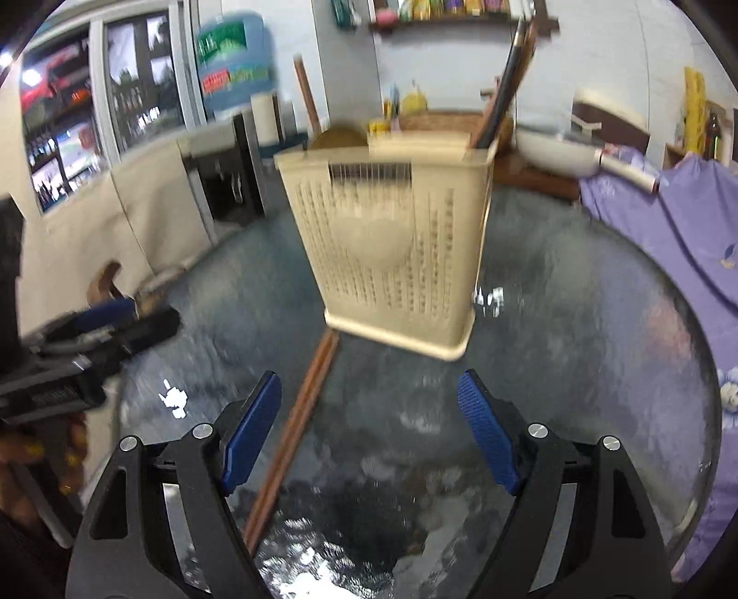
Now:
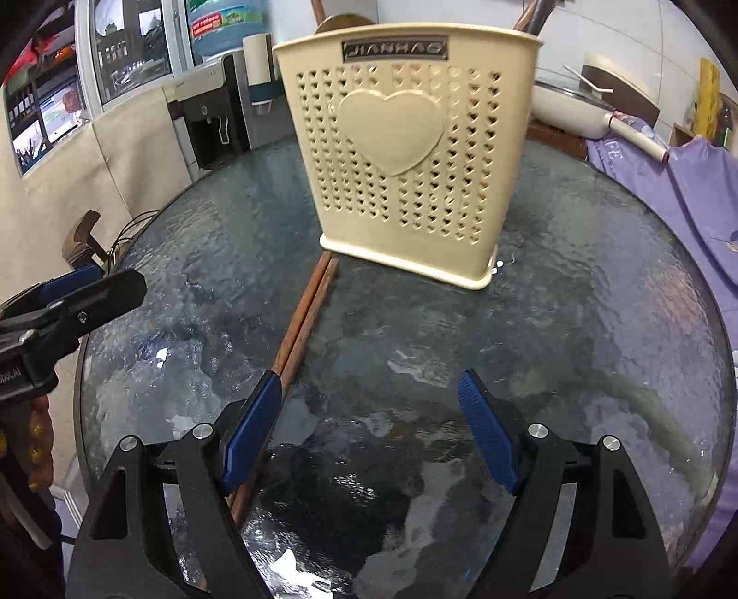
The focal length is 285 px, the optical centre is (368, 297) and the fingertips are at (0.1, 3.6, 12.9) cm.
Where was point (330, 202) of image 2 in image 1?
[329, 285]
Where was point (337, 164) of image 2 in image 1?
[333, 258]
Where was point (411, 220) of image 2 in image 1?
[395, 303]
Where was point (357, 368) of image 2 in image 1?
[357, 422]
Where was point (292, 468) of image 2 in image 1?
[307, 501]
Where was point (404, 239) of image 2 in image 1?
[391, 317]
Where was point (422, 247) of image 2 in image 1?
[406, 324]
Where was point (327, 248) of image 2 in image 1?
[329, 323]
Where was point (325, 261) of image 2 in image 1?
[329, 334]
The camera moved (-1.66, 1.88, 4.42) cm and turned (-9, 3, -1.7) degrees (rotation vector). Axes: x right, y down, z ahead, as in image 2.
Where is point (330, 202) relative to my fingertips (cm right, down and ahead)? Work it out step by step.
In image 1: (329, 285)
Lens distortion: too large to triangulate
Depth ~ 18.8 cm
Right of the camera ~ -2.7 cm
Down from the camera ~ -6.6 cm
Offset = (right, down, depth) - fingertips = (-2.7, -6.6, 18.8) - (0.1, 3.6, 12.9) = (-2.8, -10.2, 5.9) cm
Would closing now pinch that exact spot? no
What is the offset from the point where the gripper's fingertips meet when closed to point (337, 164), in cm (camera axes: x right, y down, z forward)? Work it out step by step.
In image 1: (333, 258)
Lens distortion: too large to triangulate
Depth ~ 16.0 cm
Right of the camera ~ -1.9 cm
Down from the camera ~ -8.2 cm
Offset = (right, down, depth) - fingertips = (-1.9, -8.2, 16.0) - (0.1, 3.6, 12.9) = (-2.0, -11.8, 3.1) cm
Would closing now pinch that exact spot? no
